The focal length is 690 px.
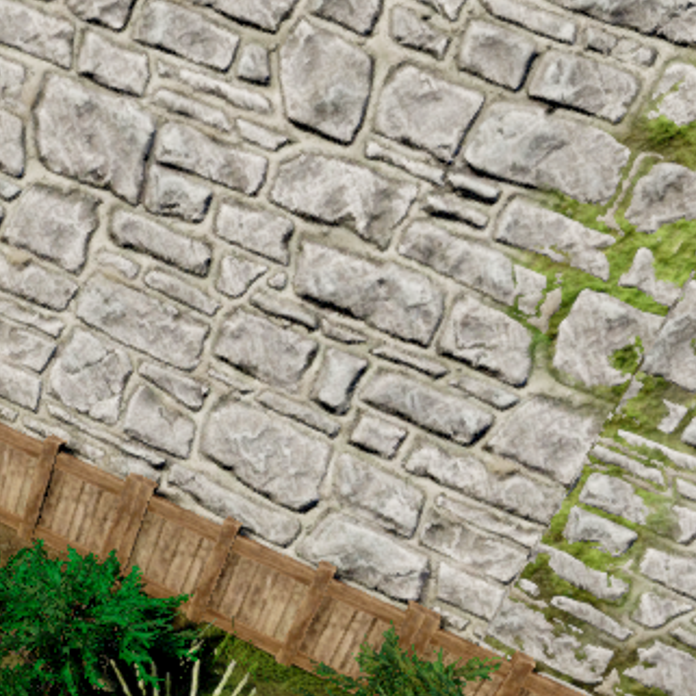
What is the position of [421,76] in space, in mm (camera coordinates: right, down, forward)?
(530, -2087, 6246)

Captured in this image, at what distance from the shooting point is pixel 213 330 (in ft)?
21.5

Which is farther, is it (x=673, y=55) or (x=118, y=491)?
(x=118, y=491)

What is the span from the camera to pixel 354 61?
629 centimetres

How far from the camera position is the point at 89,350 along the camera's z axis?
670 cm

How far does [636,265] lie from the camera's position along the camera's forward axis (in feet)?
20.2

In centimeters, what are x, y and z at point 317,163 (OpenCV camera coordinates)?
(-31, -150, 637)

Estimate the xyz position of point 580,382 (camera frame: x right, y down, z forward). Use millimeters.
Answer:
(1925, 361, 6251)

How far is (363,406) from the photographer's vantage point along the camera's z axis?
6.45 meters

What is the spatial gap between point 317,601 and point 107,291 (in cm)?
360

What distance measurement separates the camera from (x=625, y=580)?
627 centimetres

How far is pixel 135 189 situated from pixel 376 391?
287cm

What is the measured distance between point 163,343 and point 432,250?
259 cm

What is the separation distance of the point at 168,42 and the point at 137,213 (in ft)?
4.64

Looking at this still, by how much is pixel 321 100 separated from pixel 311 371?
2250mm

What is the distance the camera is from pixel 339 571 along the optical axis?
21.6 feet

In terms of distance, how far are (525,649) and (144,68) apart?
630cm

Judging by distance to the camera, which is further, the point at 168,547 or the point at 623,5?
the point at 168,547

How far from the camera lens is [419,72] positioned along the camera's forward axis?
6.25 m

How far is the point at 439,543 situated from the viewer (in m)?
6.45

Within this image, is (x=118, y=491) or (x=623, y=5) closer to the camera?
(x=623, y=5)
